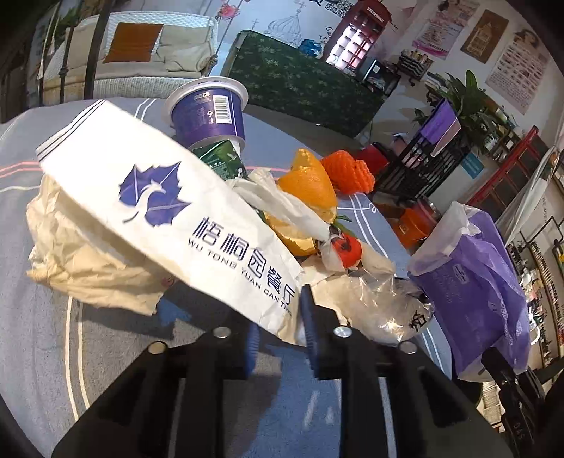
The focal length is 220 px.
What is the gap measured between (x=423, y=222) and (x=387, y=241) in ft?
5.54

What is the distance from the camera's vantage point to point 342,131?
243.2 cm

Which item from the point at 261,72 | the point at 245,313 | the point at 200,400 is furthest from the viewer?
the point at 261,72

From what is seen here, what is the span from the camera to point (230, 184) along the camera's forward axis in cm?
13.0

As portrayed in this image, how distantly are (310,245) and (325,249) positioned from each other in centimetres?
1.3

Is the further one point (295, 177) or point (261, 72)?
point (261, 72)

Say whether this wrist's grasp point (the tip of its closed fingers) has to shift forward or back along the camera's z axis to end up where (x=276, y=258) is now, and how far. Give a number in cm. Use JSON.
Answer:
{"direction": "back", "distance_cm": 2.5}

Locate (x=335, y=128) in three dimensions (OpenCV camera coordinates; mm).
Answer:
(630, -1331, 2369)

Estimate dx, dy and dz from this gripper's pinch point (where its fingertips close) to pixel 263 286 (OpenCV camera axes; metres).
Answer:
(-0.009, -0.013, -0.039)

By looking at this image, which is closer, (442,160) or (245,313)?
(245,313)

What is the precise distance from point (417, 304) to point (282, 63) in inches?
87.12

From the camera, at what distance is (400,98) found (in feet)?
6.61

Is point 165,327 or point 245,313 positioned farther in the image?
point 165,327

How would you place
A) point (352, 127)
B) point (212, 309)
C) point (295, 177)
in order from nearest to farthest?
point (212, 309) < point (295, 177) < point (352, 127)

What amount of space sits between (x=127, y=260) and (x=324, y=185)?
0.17 metres

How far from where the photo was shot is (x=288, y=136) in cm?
35.1

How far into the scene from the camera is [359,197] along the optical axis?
0.31 meters

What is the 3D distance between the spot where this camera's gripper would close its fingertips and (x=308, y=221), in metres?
0.05

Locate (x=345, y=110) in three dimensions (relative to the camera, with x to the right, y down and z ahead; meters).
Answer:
(0.741, -1.510, 2.185)

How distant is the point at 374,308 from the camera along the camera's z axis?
0.460 feet

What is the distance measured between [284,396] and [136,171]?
0.465 feet

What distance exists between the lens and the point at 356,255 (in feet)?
0.54

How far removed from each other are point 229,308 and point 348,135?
2882 millimetres

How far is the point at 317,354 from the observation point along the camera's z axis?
68 mm

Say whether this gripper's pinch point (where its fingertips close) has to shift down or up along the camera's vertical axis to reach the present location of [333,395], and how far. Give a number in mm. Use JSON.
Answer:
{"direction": "down", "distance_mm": 71}

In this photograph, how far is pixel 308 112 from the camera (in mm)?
2090

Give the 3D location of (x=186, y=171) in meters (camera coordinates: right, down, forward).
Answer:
(-0.041, -0.028, 0.082)
